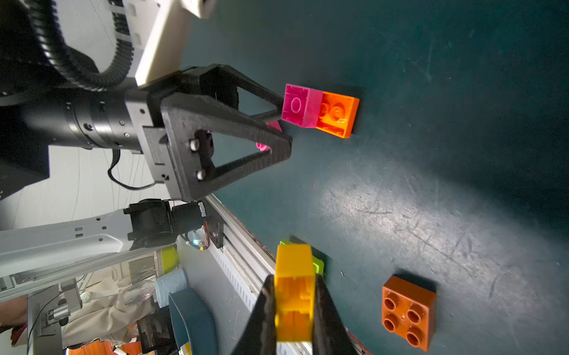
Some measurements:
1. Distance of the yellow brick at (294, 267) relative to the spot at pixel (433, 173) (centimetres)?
Close to 12.2 cm.
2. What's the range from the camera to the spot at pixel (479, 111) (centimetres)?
The camera is 12.1 cm from the spot at pixel (479, 111).
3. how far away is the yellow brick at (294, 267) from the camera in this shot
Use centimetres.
7.9 cm, roughly.
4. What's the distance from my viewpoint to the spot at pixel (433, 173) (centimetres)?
14.1 cm, roughly.
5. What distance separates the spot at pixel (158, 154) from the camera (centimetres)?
Roughly 14.4 cm from the viewpoint.
